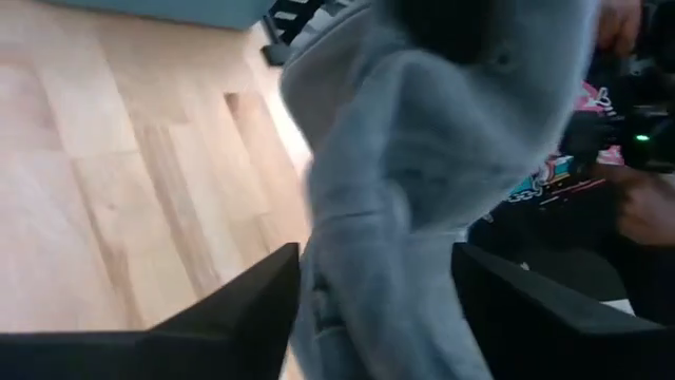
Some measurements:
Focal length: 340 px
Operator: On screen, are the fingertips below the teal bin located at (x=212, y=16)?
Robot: Yes.
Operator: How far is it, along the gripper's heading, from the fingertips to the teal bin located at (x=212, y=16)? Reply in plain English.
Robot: Close to 11.7 inches.
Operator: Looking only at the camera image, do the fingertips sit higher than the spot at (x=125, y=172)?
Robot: No.
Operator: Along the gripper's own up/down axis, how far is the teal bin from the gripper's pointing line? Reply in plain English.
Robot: Just 4.3 inches up.
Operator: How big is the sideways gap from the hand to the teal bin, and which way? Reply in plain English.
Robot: It comes to 5.7 inches to the left.
